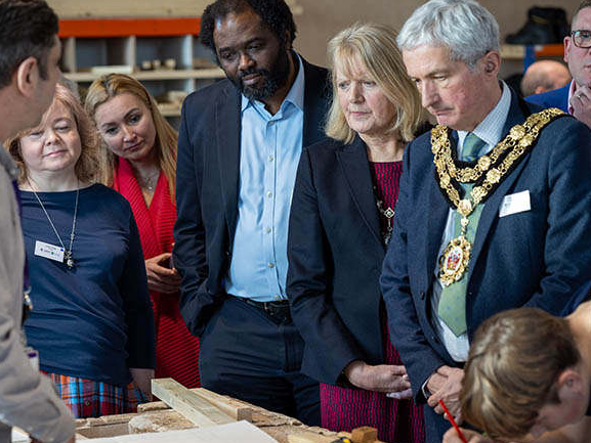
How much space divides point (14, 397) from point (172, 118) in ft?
16.5

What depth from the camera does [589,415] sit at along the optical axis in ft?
6.69

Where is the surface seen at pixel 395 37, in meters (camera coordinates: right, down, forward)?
(0.29, -0.54, 2.89)

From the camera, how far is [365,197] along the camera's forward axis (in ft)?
9.20

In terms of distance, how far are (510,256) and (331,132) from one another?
81cm

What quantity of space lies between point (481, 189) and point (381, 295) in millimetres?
522

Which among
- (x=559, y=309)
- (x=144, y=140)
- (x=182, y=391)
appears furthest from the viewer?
(x=144, y=140)

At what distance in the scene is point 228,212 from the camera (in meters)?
3.13

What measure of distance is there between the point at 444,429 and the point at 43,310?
4.03 ft

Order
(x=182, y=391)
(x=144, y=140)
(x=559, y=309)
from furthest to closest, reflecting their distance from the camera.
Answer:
1. (x=144, y=140)
2. (x=182, y=391)
3. (x=559, y=309)

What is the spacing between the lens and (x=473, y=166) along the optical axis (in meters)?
2.42

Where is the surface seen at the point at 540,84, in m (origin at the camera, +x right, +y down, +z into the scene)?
(1.51, -0.85, 6.09)

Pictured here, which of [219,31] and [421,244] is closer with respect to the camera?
[421,244]

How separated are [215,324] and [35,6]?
1518mm

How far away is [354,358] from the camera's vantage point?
2705 mm

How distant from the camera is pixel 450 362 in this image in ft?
8.02

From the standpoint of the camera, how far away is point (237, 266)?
3.11 metres

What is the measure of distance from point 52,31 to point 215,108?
1.43 metres

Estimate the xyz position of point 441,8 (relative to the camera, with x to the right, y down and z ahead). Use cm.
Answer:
(36, -52, 241)

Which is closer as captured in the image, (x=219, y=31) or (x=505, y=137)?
(x=505, y=137)

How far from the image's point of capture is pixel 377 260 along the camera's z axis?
9.09 ft

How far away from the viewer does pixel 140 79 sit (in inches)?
248

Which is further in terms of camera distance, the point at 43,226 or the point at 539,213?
the point at 43,226
